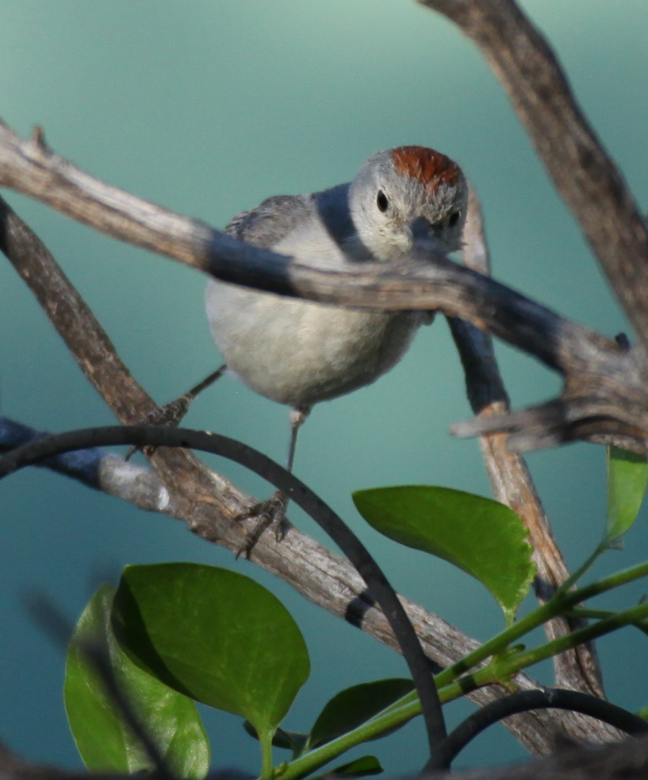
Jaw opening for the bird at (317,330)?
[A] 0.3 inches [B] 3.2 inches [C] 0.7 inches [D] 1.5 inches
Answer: [D]
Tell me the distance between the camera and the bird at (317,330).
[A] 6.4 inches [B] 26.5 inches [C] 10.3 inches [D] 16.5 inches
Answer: [C]
